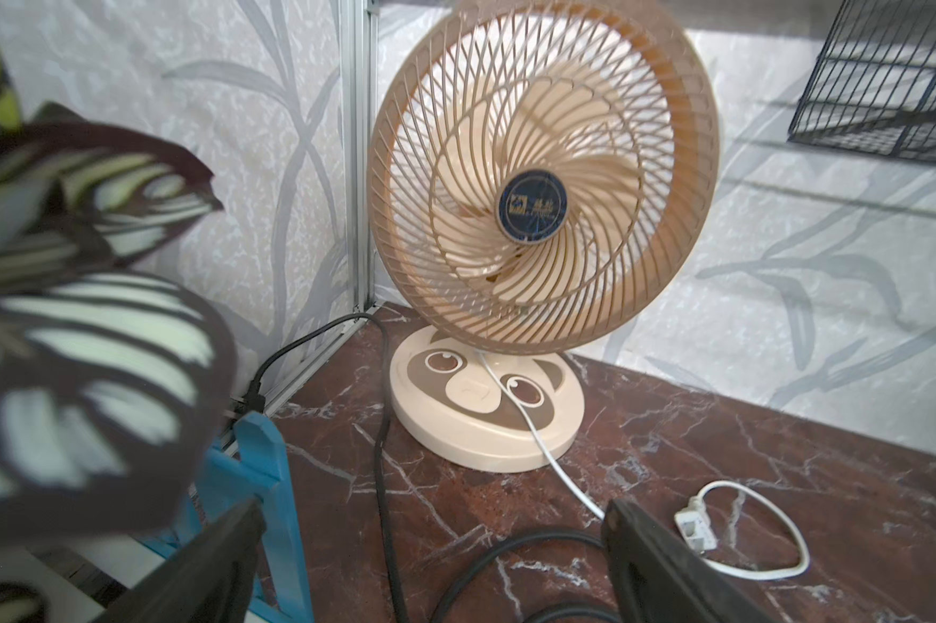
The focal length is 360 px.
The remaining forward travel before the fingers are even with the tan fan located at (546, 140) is 0.191m.
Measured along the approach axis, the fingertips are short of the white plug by 0.123m.
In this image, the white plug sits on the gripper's right.
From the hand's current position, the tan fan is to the right.
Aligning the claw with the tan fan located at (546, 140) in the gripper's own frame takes 0.073m to the right and 0.079m up.
